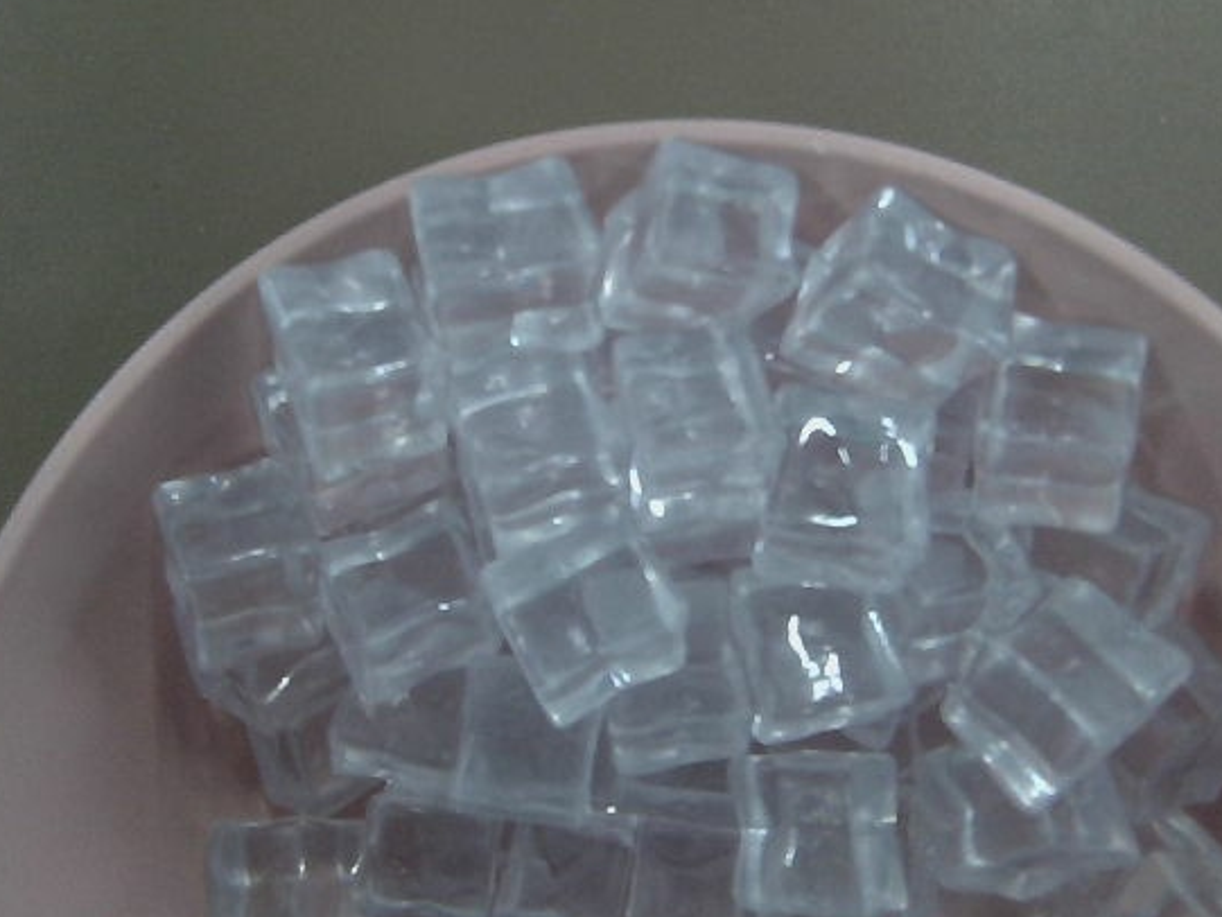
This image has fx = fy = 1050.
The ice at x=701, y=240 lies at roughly fifteen centimetres from the camera.
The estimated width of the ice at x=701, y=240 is three centimetres.
